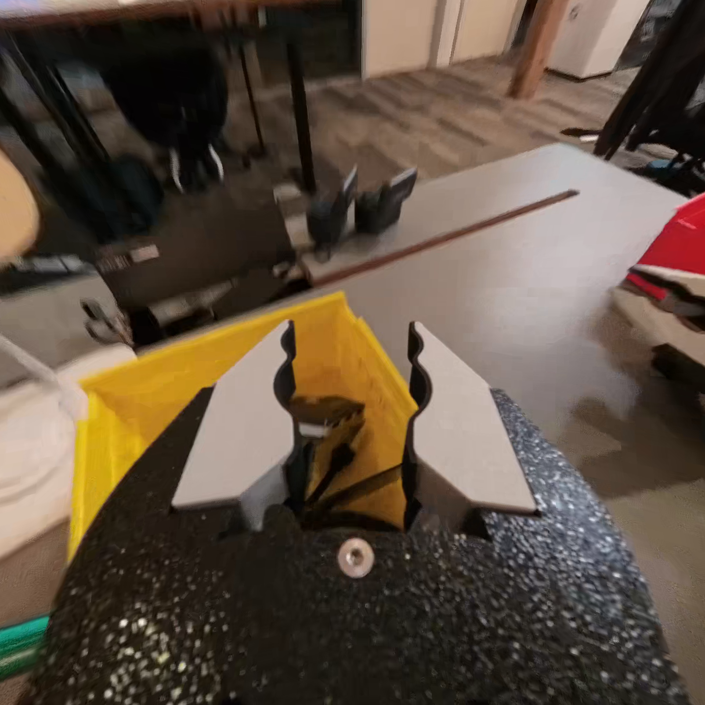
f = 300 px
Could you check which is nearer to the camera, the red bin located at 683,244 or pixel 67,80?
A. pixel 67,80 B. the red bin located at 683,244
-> B.
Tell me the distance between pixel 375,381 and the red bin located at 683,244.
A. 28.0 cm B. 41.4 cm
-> B.
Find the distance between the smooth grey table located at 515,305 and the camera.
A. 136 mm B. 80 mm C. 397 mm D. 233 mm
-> C.
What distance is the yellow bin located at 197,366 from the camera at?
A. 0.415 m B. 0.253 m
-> B.
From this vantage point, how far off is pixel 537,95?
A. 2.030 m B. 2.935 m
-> B.
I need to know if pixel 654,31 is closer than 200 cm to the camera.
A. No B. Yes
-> A.
